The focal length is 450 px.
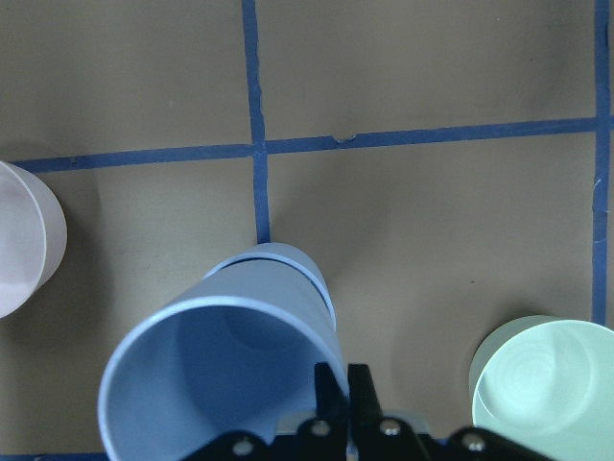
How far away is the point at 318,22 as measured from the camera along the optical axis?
1.013 feet

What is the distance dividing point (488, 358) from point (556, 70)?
0.204m

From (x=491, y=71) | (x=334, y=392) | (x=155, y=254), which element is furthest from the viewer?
(x=155, y=254)

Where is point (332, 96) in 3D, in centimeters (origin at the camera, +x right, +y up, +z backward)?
(1.7, 9.6, -31.5)

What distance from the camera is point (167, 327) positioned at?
0.615ft

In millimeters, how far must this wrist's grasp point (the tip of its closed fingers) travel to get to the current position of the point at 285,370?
80

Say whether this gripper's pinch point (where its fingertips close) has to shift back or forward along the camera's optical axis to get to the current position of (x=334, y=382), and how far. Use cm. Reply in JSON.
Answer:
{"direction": "back", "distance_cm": 1.8}

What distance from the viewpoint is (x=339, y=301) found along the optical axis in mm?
333

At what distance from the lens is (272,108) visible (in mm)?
318

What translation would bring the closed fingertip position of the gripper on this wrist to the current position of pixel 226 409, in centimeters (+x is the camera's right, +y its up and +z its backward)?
(-4.9, -2.2, -3.9)

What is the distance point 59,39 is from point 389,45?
0.234 meters

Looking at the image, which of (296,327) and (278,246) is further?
(278,246)

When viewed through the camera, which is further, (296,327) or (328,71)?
(328,71)

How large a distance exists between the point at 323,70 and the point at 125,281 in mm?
214

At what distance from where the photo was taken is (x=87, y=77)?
319 mm

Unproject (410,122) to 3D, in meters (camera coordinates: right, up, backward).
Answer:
(0.072, 0.078, -0.316)

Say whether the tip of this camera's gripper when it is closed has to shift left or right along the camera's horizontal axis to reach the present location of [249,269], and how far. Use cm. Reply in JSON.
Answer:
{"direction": "left", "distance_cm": 4.1}

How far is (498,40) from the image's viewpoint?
1.005ft

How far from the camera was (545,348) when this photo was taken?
326 millimetres

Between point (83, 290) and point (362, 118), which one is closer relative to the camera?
point (362, 118)

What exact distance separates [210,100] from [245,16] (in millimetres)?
62

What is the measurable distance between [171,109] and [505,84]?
23.6 cm

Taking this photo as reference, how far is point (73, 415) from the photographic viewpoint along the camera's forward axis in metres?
0.352

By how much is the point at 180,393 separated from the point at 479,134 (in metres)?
0.256

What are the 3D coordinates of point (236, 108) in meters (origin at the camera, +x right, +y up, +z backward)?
(-0.051, 0.089, -0.319)

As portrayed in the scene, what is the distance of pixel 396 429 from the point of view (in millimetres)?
112

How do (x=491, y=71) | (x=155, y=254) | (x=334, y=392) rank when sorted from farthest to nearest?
(x=155, y=254), (x=491, y=71), (x=334, y=392)
